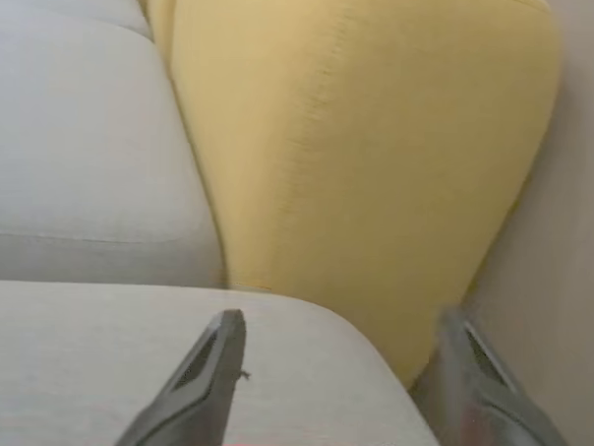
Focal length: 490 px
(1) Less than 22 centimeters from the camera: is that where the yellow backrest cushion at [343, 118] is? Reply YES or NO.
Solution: NO
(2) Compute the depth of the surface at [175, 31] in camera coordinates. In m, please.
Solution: It's 1.394 meters away.
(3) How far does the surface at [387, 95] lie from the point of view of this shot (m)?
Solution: 0.464 meters from the camera.
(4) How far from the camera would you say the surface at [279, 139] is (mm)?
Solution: 496 millimeters from the camera.
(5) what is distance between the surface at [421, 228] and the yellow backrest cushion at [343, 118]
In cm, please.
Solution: About 17.1 centimeters apart.
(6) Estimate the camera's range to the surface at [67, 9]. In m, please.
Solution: Estimated at 1.380 meters.
